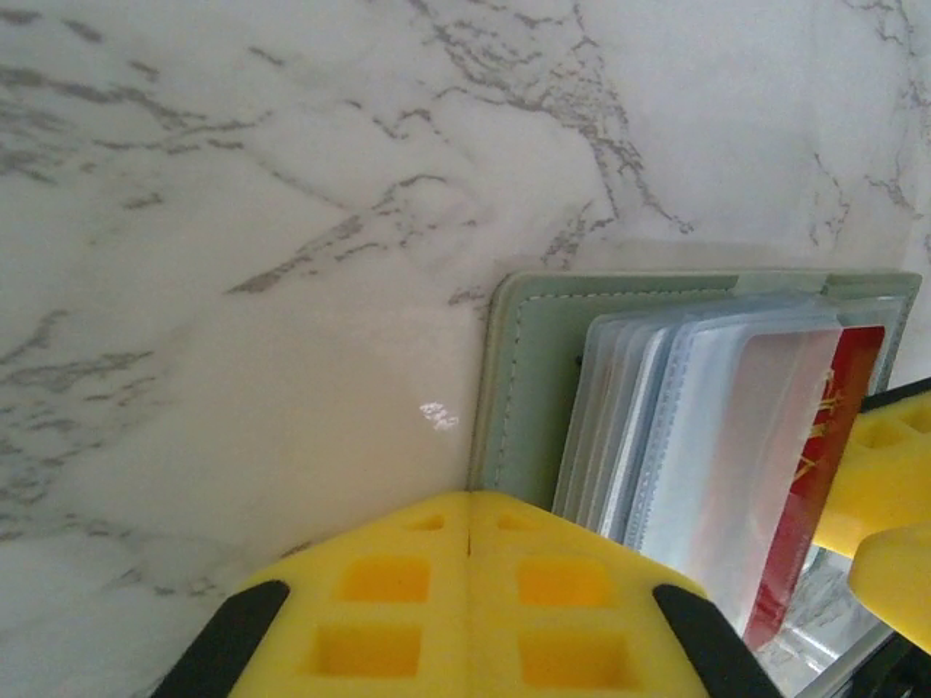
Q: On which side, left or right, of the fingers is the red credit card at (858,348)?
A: Right
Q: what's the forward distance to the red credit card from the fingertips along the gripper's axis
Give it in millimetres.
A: Approximately 38 mm
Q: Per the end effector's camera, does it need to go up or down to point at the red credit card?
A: Up
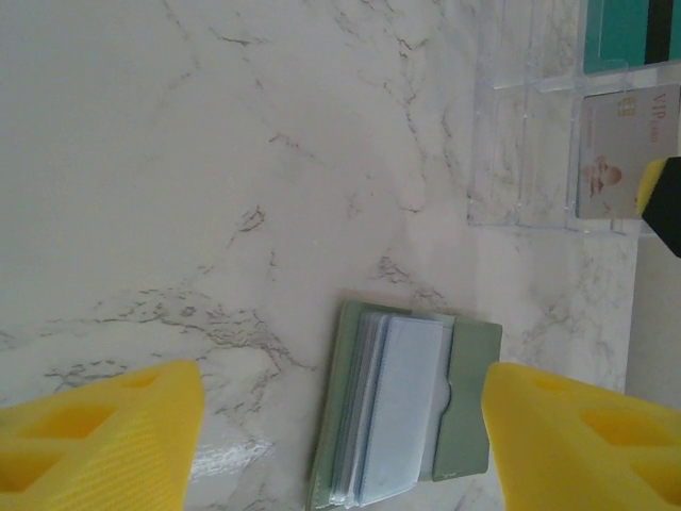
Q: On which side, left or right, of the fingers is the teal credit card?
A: Right
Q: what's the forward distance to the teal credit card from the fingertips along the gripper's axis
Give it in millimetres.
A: Approximately 246 mm
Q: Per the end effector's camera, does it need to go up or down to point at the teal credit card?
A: Up
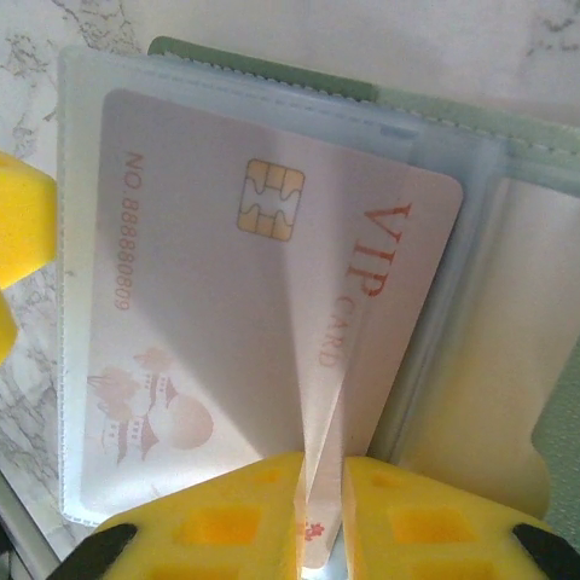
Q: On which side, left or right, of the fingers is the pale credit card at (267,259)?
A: Left
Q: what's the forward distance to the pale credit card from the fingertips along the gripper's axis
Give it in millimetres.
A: Approximately 8 mm
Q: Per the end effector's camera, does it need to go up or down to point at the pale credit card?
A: Up
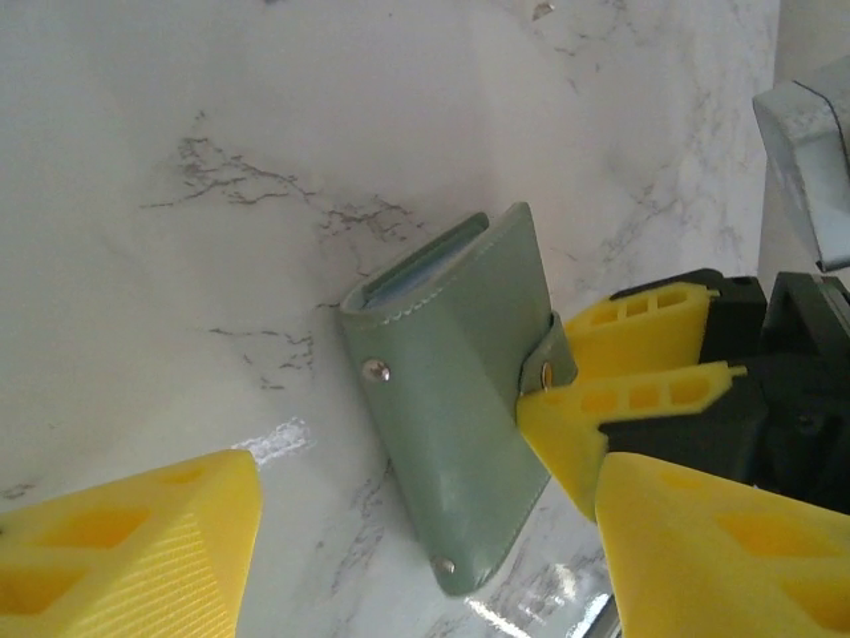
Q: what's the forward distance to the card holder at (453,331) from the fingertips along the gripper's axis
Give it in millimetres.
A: Approximately 49 mm
